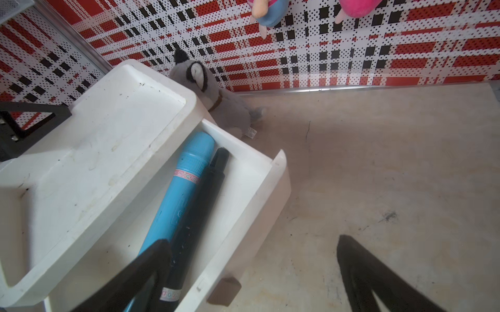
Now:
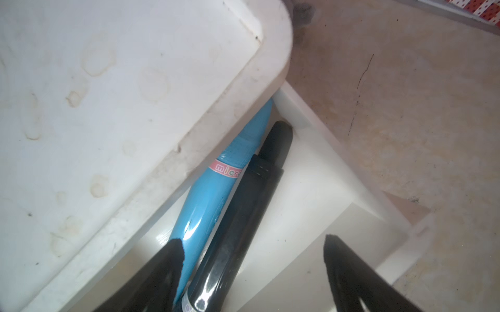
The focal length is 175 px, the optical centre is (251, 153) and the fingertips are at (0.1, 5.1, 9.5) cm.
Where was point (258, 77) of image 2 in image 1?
[184, 113]
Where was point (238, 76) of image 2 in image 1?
[176, 115]
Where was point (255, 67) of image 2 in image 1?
[182, 111]
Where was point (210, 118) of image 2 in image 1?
[164, 132]
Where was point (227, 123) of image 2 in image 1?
[170, 131]
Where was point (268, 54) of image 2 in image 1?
[187, 105]
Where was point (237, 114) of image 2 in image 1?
[174, 127]
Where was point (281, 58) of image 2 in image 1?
[192, 105]
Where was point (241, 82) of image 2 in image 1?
[177, 117]
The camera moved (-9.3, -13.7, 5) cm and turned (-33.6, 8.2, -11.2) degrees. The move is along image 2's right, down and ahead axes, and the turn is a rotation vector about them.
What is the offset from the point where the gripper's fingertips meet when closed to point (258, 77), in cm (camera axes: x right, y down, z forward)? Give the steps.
Match in image 1: (184, 113)
Lens distortion: small
With the camera's turn undone = (184, 113) rotated by (33.6, -8.2, 11.2) degrees = (140, -70)
Disparity in y = -70 - 77 = -147 px
Pixels from centre = -70 - 153 = -223 px
Depth = (focal length × move down - pixels from centre × move ahead) / disparity = (175 × (-13.7) - (-223) × 5) / (-147) = (-2397.5 - (-1115)) / (-147) = -1282.5 / (-147) = 8.7 cm
Right of the camera ≈ 0.4 cm
Down from the camera ≈ -3.5 cm
From the fingertips = (right, down, depth) - fingertips = (0.4, -3.5, 8.7) - (0.1, 5.1, 9.5) = (0.3, -8.6, -0.8) cm
Between the fingers? no
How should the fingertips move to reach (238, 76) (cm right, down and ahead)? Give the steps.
Match in image 1: (176, 115)
Lens distortion: small
With the camera's turn undone = (176, 115) rotated by (33.6, -8.2, 11.2) degrees = (126, -70)
Disparity in y = -70 - 76 = -146 px
Pixels from centre = -70 - 153 = -223 px
Depth = (focal length × move down - pixels from centre × move ahead) / disparity = (175 × (-13.7) - (-223) × 5) / (-146) = (-2397.5 - (-1115)) / (-146) = -1282.5 / (-146) = 8.8 cm
Right of the camera ≈ -0.7 cm
Down from the camera ≈ -3.6 cm
From the fingertips = (right, down, depth) - fingertips = (-0.7, -3.6, 8.8) - (0.1, 5.1, 9.5) = (-0.8, -8.7, -0.7) cm
Between the fingers? no
